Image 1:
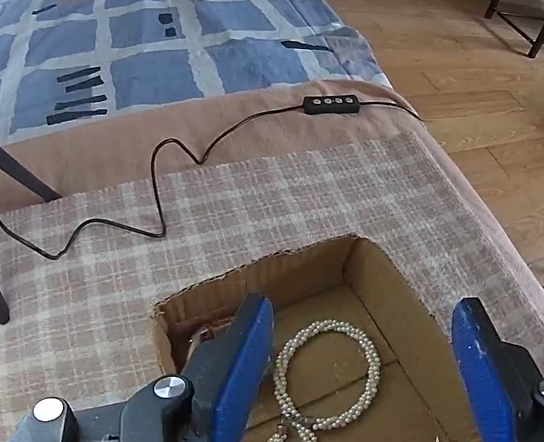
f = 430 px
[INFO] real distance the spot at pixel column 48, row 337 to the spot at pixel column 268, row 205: 9.1 inches
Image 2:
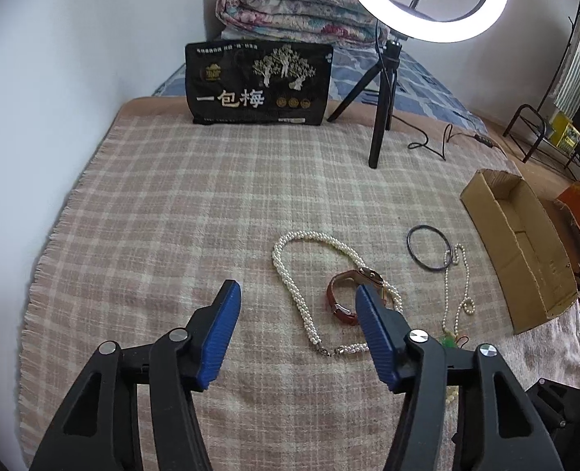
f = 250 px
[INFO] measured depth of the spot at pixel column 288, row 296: 9.6 inches
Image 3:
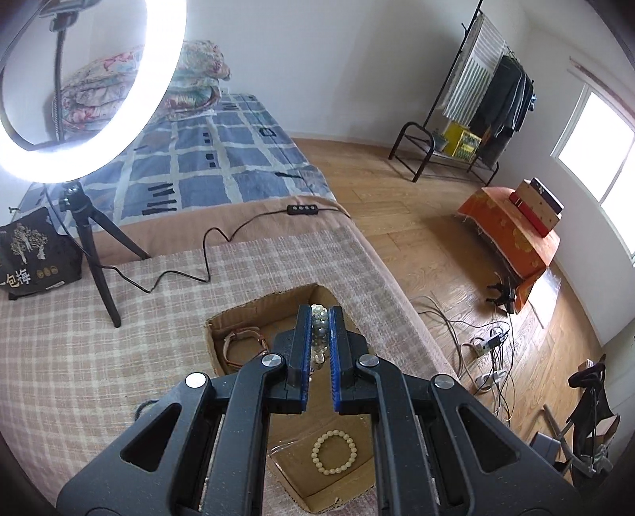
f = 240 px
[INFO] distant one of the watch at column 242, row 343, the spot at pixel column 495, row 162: the spot at pixel column 495, row 162
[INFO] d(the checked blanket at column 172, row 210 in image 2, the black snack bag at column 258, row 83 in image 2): 9.4 inches
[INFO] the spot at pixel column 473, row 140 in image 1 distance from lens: 39.7 inches
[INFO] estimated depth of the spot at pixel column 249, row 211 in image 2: 11.6 inches
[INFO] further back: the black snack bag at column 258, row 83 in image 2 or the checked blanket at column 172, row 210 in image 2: the black snack bag
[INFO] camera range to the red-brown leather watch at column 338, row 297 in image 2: 9.7 inches
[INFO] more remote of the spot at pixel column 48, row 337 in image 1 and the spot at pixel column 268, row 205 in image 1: the spot at pixel column 268, row 205 in image 1
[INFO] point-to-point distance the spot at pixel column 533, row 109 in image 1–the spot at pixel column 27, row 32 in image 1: 54.2 inches
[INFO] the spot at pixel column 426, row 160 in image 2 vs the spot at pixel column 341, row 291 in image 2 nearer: the spot at pixel column 341, row 291 in image 2
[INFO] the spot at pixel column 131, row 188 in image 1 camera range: 15.7 inches
